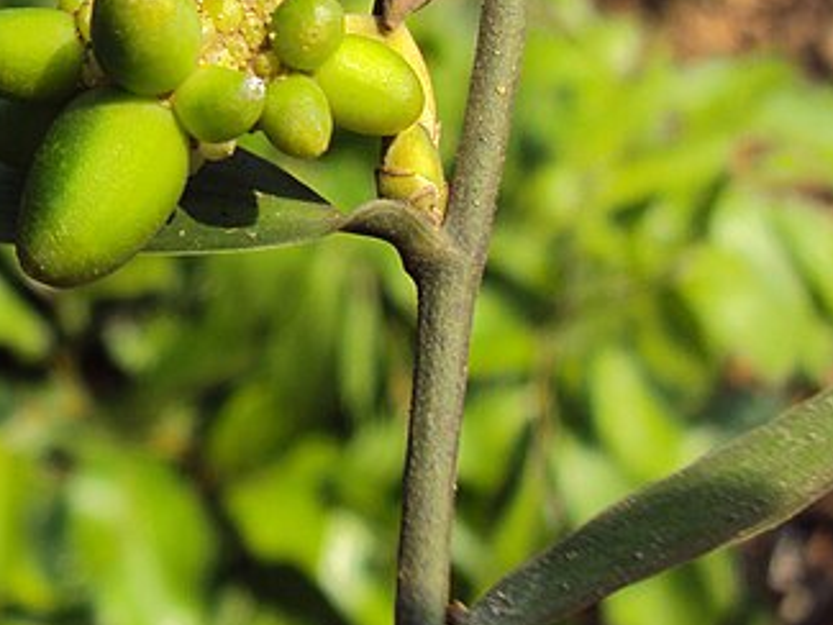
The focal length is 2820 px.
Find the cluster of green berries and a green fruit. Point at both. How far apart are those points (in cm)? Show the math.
Cluster of green berries: at (170, 101), depth ≈ 19.6 cm
Green fruit: at (98, 185), depth ≈ 19.2 cm
Difference across the image ≈ 0.8 cm
Depth difference = 19.6 − 19.2 = 0.4 cm
Distance = √(difference across the image² + depth difference²) = √(0.8² + 0.4²) = 0.9 cm
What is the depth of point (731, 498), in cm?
19.3
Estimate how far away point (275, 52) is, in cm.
19.9
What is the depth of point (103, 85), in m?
0.198
